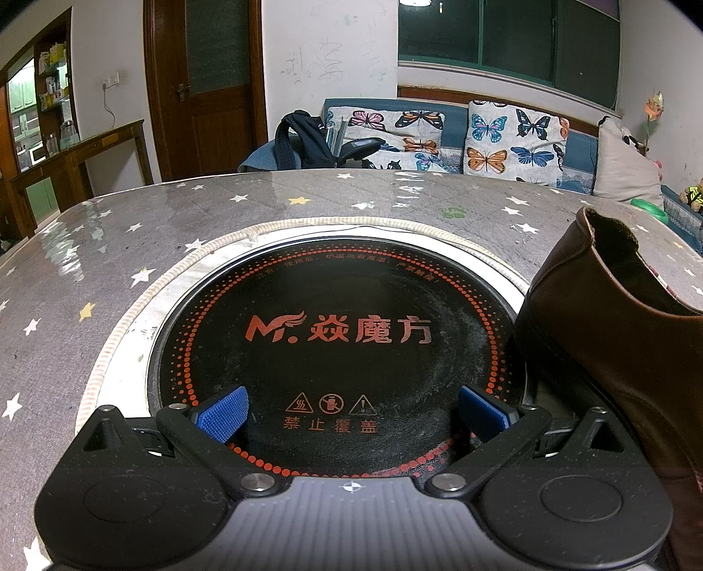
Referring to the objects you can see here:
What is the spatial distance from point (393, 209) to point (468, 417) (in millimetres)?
245

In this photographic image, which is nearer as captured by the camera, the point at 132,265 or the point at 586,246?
the point at 586,246

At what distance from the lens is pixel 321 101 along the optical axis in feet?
5.199

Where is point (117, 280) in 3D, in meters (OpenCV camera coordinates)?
(-0.207, -0.025, 0.231)

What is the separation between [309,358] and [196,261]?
14.9 cm

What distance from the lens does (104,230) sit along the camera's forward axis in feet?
1.061

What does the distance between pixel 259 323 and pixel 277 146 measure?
106.8cm

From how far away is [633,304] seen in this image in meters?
0.090

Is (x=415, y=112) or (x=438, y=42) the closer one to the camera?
(x=415, y=112)

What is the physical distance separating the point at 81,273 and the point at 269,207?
0.711 ft

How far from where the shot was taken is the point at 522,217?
12.70 inches

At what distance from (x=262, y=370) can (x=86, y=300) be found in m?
0.191

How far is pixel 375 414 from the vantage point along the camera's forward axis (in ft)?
0.479

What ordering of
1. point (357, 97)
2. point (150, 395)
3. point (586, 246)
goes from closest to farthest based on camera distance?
1. point (586, 246)
2. point (150, 395)
3. point (357, 97)

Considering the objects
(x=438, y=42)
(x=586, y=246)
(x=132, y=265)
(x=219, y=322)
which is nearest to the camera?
(x=586, y=246)

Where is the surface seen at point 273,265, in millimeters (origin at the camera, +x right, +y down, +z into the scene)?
(-61, -33, 244)

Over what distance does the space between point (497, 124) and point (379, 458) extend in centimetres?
175.9

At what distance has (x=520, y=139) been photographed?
53.57 inches

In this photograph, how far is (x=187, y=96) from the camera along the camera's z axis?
172.9 cm

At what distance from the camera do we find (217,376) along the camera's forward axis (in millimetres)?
161

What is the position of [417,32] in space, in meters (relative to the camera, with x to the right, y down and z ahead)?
(0.467, -2.022, 1.710)

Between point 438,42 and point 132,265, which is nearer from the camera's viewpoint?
point 132,265

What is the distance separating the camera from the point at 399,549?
4.0 centimetres
